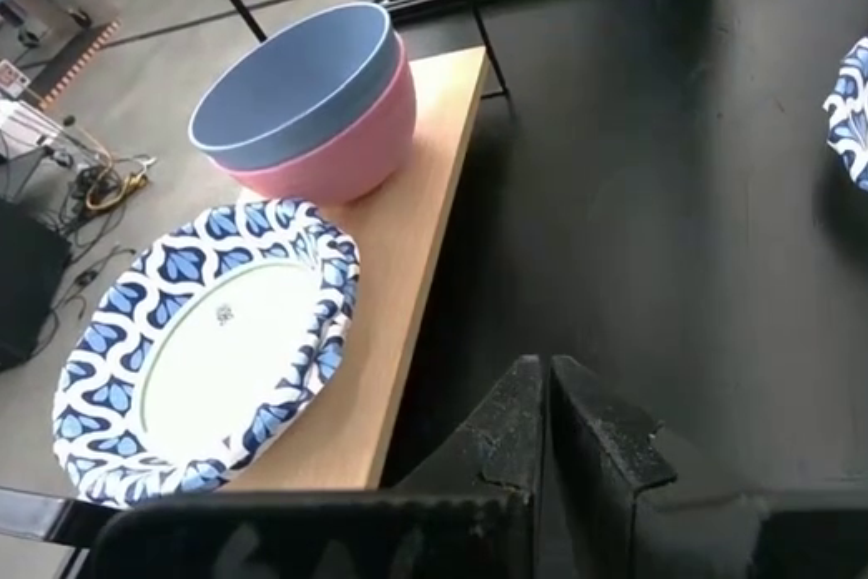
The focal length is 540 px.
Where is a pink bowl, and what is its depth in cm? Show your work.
Pixel: (340, 147)
Edges: (263, 194), (415, 92)
Size in pixels = √((415 − 263)² + (194 − 92)²) = 183 px
Real size ≈ 11.5 cm
Depth = focal length × real size ÷ size in pixels = 540 × 11.5 ÷ 183 = 33.9 cm
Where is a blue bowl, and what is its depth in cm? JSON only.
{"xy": [295, 82], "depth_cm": 40.3}
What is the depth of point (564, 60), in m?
0.476
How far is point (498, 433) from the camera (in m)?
0.072
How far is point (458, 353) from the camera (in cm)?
34.4
